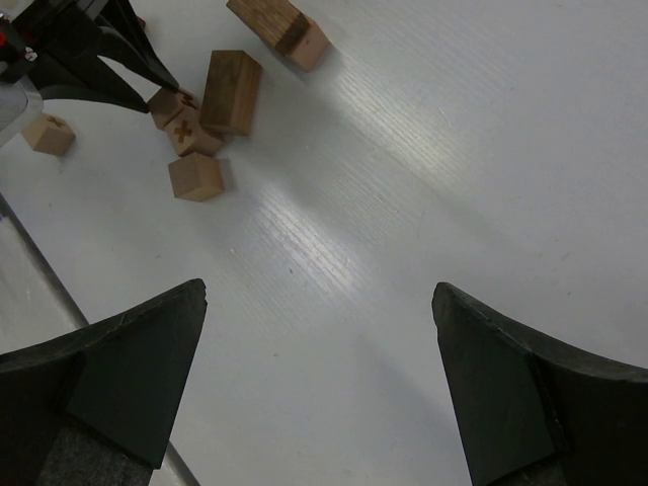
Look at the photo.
Input: Work out how far the table at x=319, y=294 is from the camera's viewpoint. No need to be exact.
Output: 30 centimeters
Input: The point at x=142, y=328 is it farther from camera than the point at x=240, y=263? (Y/N)
Output: N
Input: So how far away from us is the point at x=17, y=414 in this picture? No need to be exact.
Output: 6 centimeters
Input: Of the point at x=366, y=109 and the point at x=549, y=277, is the latter farther from the camera? (Y/N)
Output: N
Input: What is the distance between the camera and the point at x=183, y=45? No need to be exact.
Output: 36 centimeters
Input: Camera-to-point at x=442, y=210 range? No need to be exact.
Output: 27 centimeters
Input: How much distance lies between the table at x=319, y=294 and the point at x=549, y=277, point to point? No need to be exact.
Output: 16 centimeters
